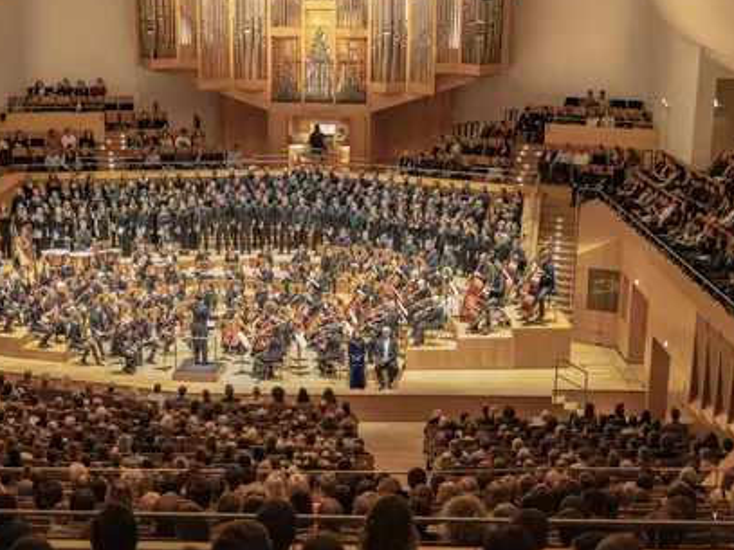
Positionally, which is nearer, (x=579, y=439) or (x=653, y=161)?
(x=579, y=439)

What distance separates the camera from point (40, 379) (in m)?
14.7

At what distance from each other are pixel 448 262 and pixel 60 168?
342 inches

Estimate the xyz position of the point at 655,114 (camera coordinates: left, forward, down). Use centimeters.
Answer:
(-596, 2505, -331)

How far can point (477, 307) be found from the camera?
1738 cm

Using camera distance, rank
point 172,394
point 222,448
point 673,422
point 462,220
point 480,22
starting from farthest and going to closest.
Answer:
1. point 480,22
2. point 462,220
3. point 172,394
4. point 673,422
5. point 222,448

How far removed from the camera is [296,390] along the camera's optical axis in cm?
1594

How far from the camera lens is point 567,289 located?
20.4 m

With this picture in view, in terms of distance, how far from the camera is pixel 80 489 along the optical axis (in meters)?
5.91

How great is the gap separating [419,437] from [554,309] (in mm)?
4379

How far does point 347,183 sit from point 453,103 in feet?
22.0

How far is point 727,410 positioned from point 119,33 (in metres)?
18.5

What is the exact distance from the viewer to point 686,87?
2206cm

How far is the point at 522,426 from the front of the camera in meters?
11.7

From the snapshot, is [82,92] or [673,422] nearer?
[673,422]

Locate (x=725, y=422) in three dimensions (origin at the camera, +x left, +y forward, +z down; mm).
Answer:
(-4090, 13689, 1690)

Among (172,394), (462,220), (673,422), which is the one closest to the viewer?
(673,422)

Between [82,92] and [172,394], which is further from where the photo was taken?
[82,92]

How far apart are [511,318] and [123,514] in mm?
14554

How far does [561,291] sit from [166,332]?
283 inches

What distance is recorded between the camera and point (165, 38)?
87.2 ft

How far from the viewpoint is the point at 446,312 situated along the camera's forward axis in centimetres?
1836

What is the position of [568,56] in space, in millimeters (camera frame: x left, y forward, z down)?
(-4409, 26466, -4763)
